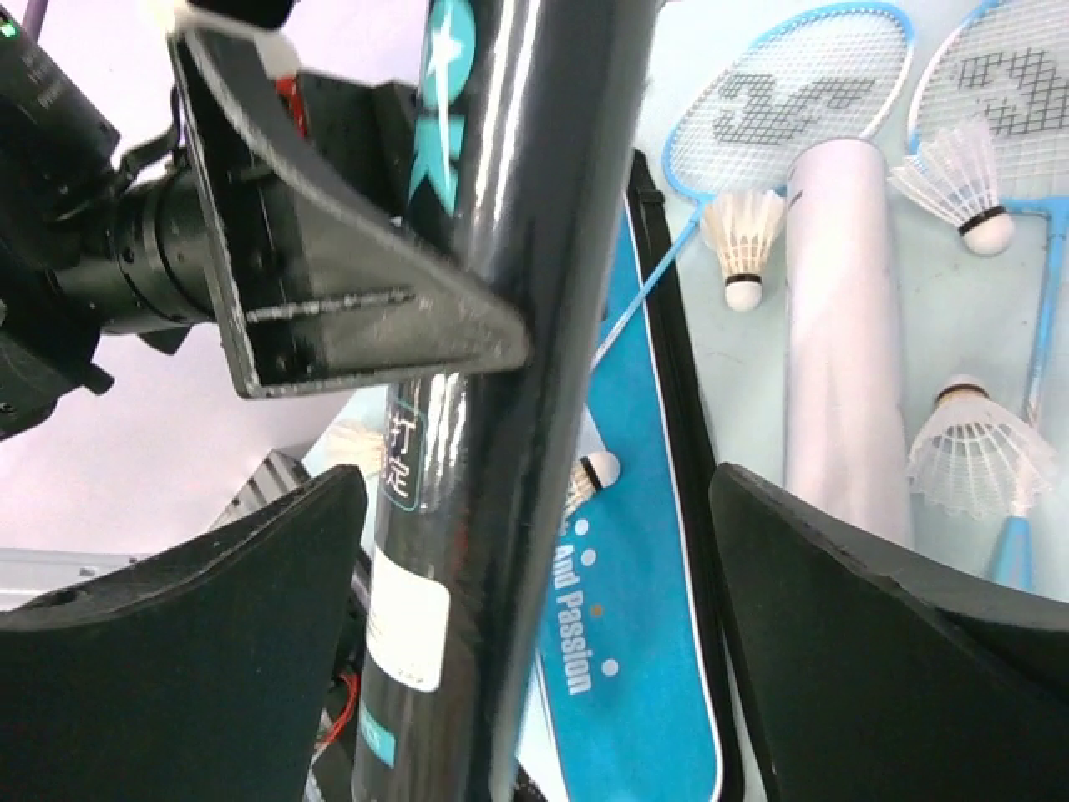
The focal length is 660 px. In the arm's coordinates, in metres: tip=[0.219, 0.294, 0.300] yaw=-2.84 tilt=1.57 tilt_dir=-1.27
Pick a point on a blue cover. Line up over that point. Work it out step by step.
Blue cover: pixel (628, 709)
Where the gripper would land: (840, 718)
Error right in the picture ≈ -0.115 m
Error up in the picture ≈ 0.019 m
Picture right, in the arm's axes = (cos(yaw), sin(yaw)) = (cos(-2.84), sin(-2.84)) = (-0.955, -0.297)
Picture up, in the arm's axes = (-sin(yaw), cos(yaw)) = (0.297, -0.955)
Move = error right × picture right + error up × picture up = -0.115 × (-0.955, -0.297) + 0.019 × (0.297, -0.955) = (0.115, 0.016) m
New position = tip + move = (0.219, 0.294) + (0.115, 0.016) = (0.334, 0.310) m
Length of the move = √(0.115² + 0.016²) = 0.116 m
Lined up already (within 0.02 m)? 0.116 ≥ 0.02, so no
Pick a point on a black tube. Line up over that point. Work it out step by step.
Black tube: pixel (540, 117)
Where the gripper would land: (840, 718)
Error right in the picture ≈ 0.024 m (measured parallel to the ground, though from here the point appears left of the landing spot)
Error up in the picture ≈ 0.084 m
Picture right, in the arm's axes = (cos(yaw), sin(yaw)) = (cos(-2.84), sin(-2.84)) = (-0.955, -0.297)
Picture up, in the arm's axes = (-sin(yaw), cos(yaw)) = (0.297, -0.955)
Move = error right × picture right + error up × picture up = 0.024 × (-0.955, -0.297) + 0.084 × (0.297, -0.955) = (0.002, -0.087) m
New position = tip + move = (0.219, 0.294) + (0.002, -0.087) = (0.221, 0.207) m
Length of the move = √(0.002² + (-0.087)²) = 0.087 m
Lined up already (within 0.02 m)? 0.087 ≥ 0.02, so no
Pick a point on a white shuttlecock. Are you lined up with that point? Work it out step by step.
White shuttlecock: pixel (740, 221)
Where the gripper would land: (840, 718)
Error right in the picture ≈ 0.032 m (measured parallel to the ground, though from here the point appears left of the landing spot)
Error up in the picture ≈ 0.325 m
Picture right, in the arm's axes = (cos(yaw), sin(yaw)) = (cos(-2.84), sin(-2.84)) = (-0.955, -0.297)
Picture up, in the arm's axes = (-sin(yaw), cos(yaw)) = (0.297, -0.955)
Move = error right × picture right + error up × picture up = 0.032 × (-0.955, -0.297) + 0.325 × (0.297, -0.955) = (0.066, -0.320) m
New position = tip + move = (0.219, 0.294) + (0.066, -0.320) = (0.285, -0.026) m
Length of the move = √(0.066² + (-0.320)²) = 0.327 m
Lined up (within 0.02 m)? 0.327 ≥ 0.02, so no
